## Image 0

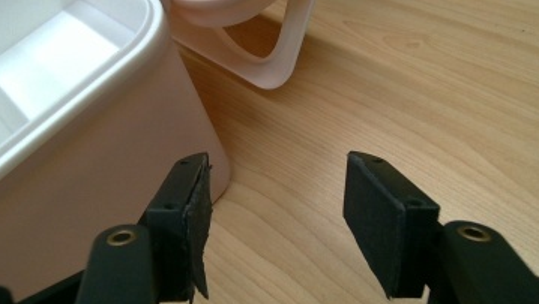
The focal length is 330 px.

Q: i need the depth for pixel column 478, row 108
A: Around 23.0 cm.
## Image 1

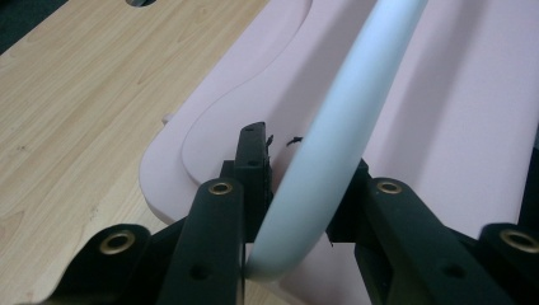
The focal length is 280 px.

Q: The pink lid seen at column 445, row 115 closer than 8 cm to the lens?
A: No.
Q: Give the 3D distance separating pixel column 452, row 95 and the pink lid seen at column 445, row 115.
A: roughly 1.6 cm
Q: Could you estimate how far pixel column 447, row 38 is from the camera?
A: Depth: 19.2 cm.
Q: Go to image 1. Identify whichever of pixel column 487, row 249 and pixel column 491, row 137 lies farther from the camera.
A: The farther one is pixel column 491, row 137.
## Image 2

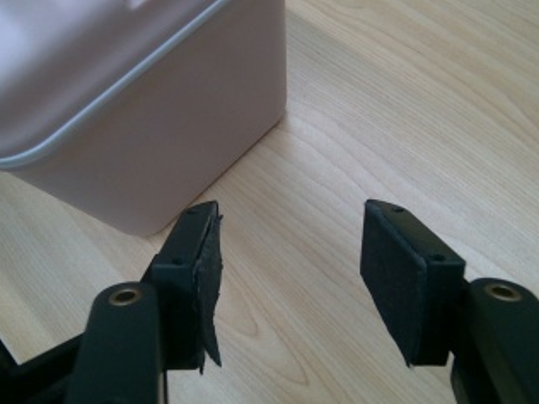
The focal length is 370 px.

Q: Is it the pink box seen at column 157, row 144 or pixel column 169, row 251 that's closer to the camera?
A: pixel column 169, row 251
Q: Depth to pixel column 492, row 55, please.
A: Pixel column 492, row 55 sits about 27.6 cm away.
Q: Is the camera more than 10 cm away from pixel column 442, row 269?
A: No.
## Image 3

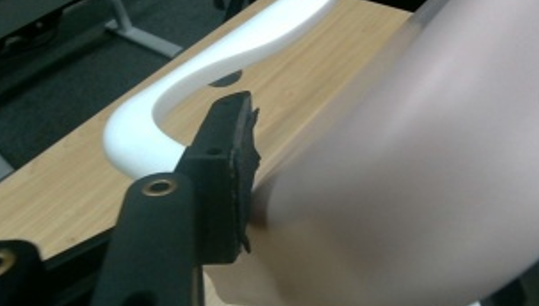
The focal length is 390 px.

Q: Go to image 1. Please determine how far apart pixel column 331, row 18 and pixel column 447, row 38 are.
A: Just about 8.2 cm.
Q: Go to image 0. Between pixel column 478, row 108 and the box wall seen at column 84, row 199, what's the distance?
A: About 24.5 cm, straight-line.
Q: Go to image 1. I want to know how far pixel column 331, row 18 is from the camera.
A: Somewhere near 20.8 cm.
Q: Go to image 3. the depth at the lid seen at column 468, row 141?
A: 5.5 cm.
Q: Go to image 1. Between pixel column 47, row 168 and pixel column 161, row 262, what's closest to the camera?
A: Pretty sure it's pixel column 161, row 262.
